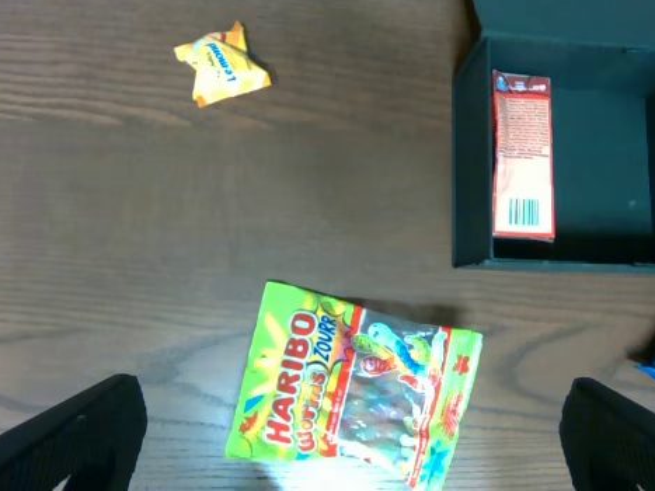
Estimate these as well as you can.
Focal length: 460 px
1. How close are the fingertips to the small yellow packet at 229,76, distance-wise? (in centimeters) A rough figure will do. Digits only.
35
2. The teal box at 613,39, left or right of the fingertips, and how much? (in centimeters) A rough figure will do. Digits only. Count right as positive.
+22
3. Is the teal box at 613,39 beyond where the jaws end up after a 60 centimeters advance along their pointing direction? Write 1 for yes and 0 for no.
0
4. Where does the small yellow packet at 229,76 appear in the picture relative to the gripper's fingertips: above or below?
above
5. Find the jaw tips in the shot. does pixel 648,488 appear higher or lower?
lower
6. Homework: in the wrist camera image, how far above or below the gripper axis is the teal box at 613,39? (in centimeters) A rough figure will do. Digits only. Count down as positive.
-6
